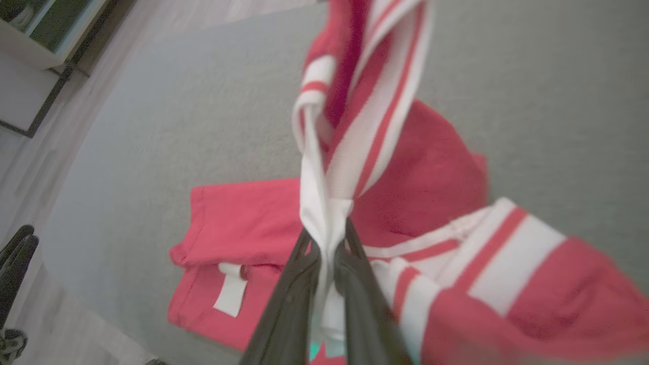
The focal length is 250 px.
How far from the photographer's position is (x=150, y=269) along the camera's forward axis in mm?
290

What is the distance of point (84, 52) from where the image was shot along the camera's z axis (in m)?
1.81

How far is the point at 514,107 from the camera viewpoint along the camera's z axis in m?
0.19

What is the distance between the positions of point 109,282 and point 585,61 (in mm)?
551

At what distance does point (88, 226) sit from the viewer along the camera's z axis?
1.203 feet

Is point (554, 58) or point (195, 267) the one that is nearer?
point (554, 58)

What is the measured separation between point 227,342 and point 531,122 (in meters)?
0.30

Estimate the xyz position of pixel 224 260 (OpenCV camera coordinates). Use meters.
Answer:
(-0.089, 0.052, 0.222)

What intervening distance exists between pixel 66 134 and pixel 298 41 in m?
1.92

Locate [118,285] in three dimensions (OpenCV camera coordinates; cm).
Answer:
(-26.5, 10.6, 31.2)

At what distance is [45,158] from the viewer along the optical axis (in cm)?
146.0

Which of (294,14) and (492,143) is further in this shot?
(294,14)

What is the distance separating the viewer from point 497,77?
20.2 centimetres

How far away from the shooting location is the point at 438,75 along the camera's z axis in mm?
221

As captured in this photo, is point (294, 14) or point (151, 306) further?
point (294, 14)

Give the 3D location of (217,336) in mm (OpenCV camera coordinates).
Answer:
(-97, 121, 223)

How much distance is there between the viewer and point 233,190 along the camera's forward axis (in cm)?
25.1

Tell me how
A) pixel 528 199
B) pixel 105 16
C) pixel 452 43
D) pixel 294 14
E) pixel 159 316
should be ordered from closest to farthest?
pixel 528 199
pixel 452 43
pixel 159 316
pixel 294 14
pixel 105 16

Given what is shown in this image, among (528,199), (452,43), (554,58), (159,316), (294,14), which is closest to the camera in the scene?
(528,199)

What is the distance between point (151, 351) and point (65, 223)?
305 mm

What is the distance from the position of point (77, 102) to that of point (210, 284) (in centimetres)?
212.2

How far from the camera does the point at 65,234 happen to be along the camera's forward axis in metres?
0.40
